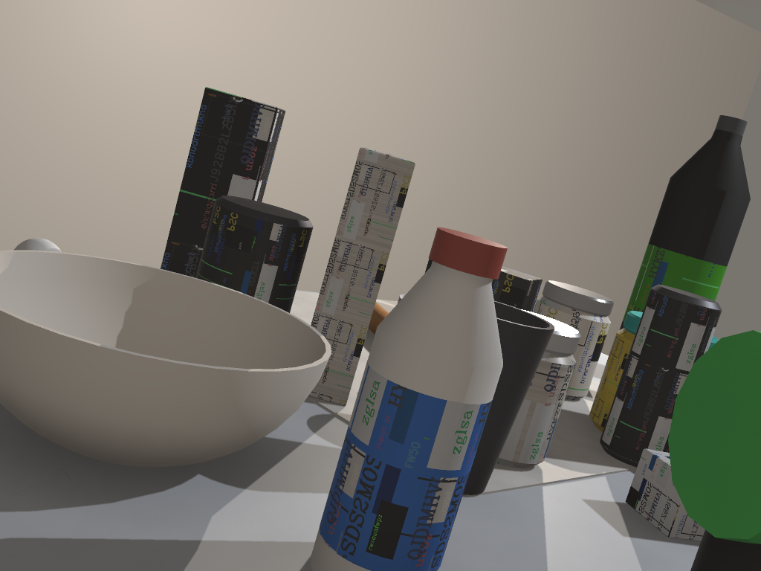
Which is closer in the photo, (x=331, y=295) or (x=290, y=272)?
(x=331, y=295)

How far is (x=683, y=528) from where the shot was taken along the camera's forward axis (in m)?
0.543

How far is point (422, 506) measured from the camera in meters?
0.356

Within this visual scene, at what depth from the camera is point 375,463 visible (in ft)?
1.169

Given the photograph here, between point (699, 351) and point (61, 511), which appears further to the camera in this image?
point (699, 351)

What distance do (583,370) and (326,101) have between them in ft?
12.788

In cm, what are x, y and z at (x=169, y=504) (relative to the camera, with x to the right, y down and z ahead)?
(-9.5, 9.8, 40.0)

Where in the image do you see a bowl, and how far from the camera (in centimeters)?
[140, 389], 36.9 centimeters

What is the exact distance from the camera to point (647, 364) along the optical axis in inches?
25.97

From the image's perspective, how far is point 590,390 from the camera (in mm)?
895

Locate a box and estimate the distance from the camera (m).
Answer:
[358,265], 0.596 m

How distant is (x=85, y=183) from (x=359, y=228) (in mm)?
3780

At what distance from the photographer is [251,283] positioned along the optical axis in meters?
0.629

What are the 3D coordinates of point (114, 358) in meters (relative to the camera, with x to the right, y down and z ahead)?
(-0.109, 0.030, 0.363)

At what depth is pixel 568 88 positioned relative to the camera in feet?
17.234

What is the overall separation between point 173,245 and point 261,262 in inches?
6.44

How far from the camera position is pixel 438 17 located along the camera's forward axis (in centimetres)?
472.3

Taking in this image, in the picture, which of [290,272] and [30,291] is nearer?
[30,291]

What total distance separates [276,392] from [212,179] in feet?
1.265
